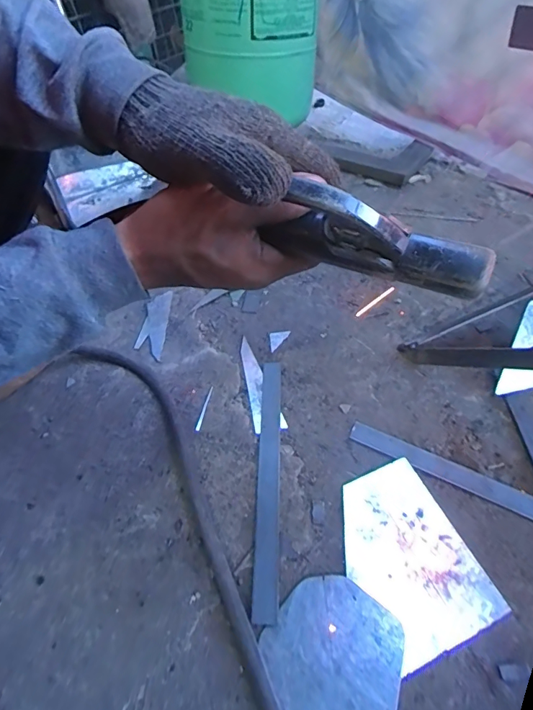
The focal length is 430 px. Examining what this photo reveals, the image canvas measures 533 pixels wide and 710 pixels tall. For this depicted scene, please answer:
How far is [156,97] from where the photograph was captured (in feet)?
0.75

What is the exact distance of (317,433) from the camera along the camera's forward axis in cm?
51.6

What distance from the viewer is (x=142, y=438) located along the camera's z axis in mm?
525

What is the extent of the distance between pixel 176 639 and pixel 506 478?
358 mm

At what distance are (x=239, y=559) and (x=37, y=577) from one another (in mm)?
195

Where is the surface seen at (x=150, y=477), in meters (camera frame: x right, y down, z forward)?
(-0.128, 0.131, 0.494)

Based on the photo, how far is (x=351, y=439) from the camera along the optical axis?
505 mm

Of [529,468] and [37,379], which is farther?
[37,379]

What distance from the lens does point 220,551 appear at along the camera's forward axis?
43.1 cm

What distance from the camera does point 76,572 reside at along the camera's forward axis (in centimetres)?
43.9

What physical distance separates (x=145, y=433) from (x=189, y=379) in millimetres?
88

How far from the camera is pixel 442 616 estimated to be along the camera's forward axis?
0.39 metres

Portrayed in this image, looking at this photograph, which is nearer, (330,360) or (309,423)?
(309,423)

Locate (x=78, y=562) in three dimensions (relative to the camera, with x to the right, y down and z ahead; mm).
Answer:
(-182, 198, 445)

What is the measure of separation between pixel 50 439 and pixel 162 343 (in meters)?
0.18

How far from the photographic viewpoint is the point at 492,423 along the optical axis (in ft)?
1.67

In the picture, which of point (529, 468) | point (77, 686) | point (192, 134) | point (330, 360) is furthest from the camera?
point (330, 360)

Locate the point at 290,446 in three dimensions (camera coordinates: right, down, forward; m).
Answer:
(0.029, 0.100, 0.504)

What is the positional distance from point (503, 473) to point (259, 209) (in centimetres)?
40.5

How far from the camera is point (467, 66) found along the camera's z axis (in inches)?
32.73

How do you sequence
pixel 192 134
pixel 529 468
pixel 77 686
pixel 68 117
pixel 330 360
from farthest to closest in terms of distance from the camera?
1. pixel 330 360
2. pixel 529 468
3. pixel 77 686
4. pixel 68 117
5. pixel 192 134

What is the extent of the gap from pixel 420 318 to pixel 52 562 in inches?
21.12
